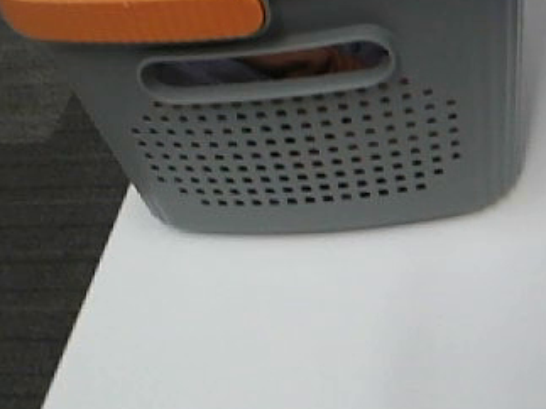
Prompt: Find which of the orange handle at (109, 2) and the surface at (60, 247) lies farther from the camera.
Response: the surface at (60, 247)

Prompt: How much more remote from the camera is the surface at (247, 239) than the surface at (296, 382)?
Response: about 68 millimeters

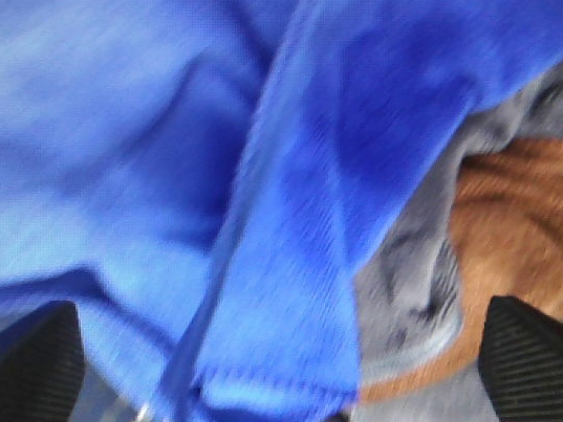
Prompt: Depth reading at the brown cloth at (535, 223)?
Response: about 164 millimeters

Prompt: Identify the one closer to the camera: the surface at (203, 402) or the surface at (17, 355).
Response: the surface at (17, 355)

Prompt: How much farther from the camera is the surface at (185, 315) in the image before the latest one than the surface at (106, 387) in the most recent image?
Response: 267 millimeters

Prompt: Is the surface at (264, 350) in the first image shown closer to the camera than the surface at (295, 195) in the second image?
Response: no

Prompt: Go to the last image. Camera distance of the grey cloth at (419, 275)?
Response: about 171 millimeters

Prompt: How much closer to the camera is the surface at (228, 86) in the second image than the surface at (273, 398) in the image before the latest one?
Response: 271 millimeters

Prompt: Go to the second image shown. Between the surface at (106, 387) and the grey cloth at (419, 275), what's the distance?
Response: about 126 millimeters

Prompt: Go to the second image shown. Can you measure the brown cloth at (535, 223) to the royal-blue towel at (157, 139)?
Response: about 121 millimeters

